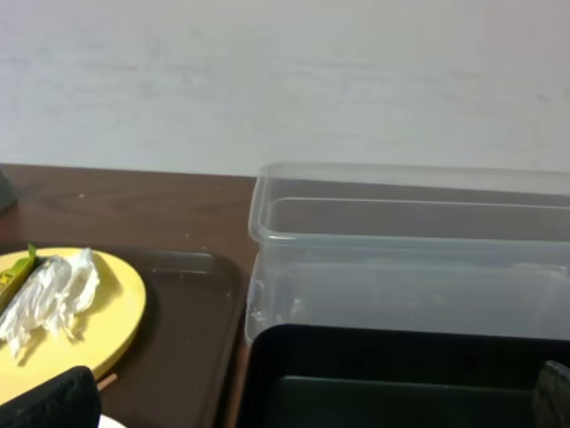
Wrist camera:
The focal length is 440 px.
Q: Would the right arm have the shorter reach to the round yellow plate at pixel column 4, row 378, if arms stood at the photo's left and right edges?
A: no
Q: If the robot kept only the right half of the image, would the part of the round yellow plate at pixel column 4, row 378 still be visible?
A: no
